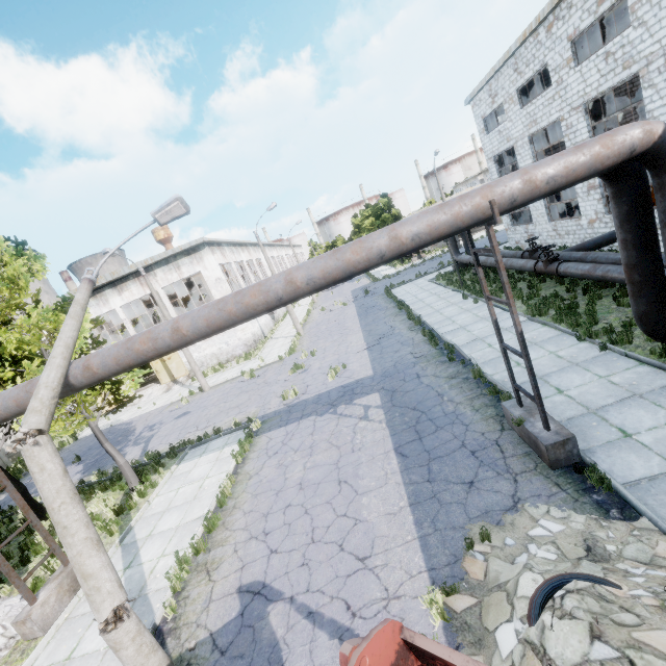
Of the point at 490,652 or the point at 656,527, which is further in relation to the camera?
the point at 656,527

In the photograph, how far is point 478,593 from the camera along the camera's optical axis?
4.88m

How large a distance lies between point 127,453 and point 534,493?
61.0 ft

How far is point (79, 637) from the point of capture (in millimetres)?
7191

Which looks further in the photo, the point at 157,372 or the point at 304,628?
the point at 157,372

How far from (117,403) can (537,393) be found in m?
13.4

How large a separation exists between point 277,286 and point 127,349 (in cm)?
297

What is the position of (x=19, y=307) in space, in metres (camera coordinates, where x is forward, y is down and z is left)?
(10.81, -0.83, 10.19)

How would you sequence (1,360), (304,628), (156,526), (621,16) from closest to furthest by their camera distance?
(304,628), (156,526), (1,360), (621,16)

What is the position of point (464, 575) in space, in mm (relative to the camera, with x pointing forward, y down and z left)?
(5184, 3782, -2049)

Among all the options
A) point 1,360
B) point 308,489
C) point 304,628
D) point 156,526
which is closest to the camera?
point 304,628

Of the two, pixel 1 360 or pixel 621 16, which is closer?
pixel 1 360

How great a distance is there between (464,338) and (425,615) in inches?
410

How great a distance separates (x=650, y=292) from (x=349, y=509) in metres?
7.64

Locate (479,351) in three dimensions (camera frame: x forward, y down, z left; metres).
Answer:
(12.20, 0.67, -5.36)

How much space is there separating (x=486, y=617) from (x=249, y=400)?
14499mm

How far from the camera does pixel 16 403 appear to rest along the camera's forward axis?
20.6ft

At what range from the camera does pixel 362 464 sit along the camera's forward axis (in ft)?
28.9

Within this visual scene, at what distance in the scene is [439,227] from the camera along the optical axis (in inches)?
211

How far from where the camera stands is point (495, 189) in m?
5.24

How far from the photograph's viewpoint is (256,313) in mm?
5848

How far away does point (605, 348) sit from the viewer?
9172 millimetres

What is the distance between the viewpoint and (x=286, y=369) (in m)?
20.0
